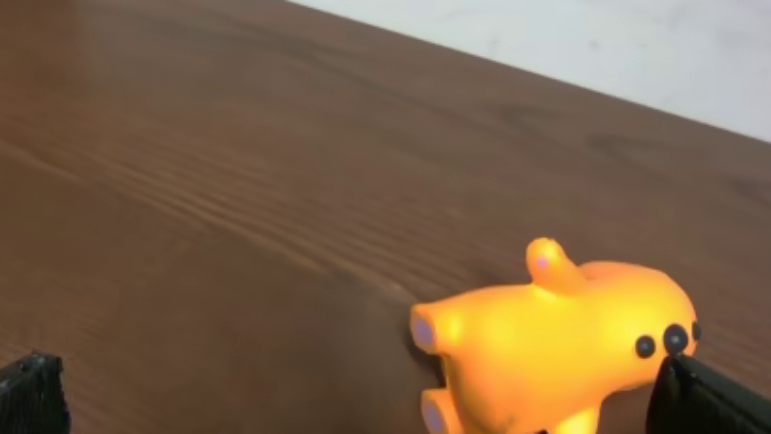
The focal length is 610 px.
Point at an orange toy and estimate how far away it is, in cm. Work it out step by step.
Location: (553, 342)
Edges: (411, 311), (639, 385)
Apparent size = √((639 - 411)² + (385 - 311)²) = 240 px
Actual size ≈ 10.6 cm
Depth = focal length × actual size / apparent size = 610 × 10.6 / 240 = 26.9 cm
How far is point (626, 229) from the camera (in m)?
0.423
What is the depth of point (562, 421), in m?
0.262
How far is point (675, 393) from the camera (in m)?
0.088
